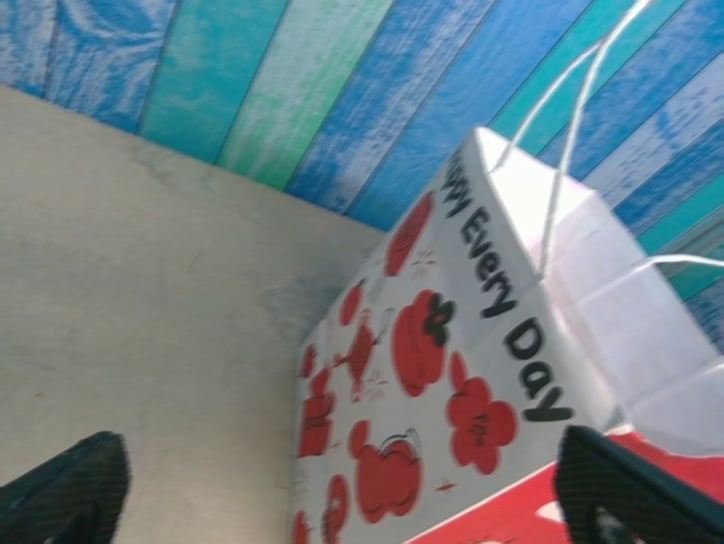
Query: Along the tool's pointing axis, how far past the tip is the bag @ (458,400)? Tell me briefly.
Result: That'd be 10.1 cm.
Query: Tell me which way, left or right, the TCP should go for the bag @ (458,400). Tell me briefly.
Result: Right, I think.
